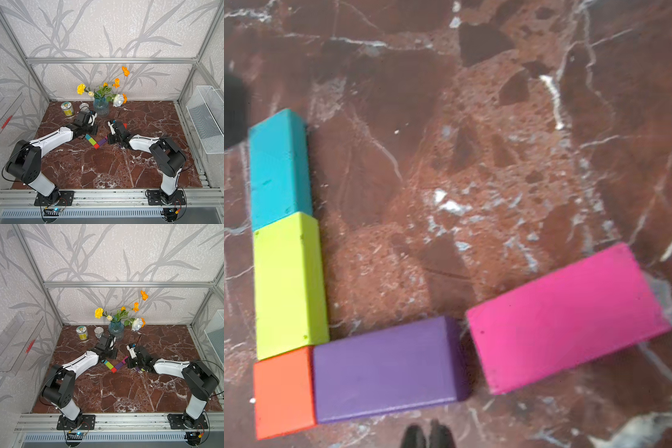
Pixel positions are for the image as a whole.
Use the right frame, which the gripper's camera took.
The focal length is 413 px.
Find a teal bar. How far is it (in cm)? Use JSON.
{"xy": [279, 168], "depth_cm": 21.4}
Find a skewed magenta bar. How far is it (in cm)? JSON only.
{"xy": [565, 316], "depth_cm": 14.0}
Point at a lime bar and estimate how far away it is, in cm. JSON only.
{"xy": [288, 286], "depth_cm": 19.0}
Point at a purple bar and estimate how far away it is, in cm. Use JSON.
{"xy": [388, 370], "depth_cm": 15.9}
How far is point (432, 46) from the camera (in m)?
0.22
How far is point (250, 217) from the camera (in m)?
0.23
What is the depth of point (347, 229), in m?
0.20
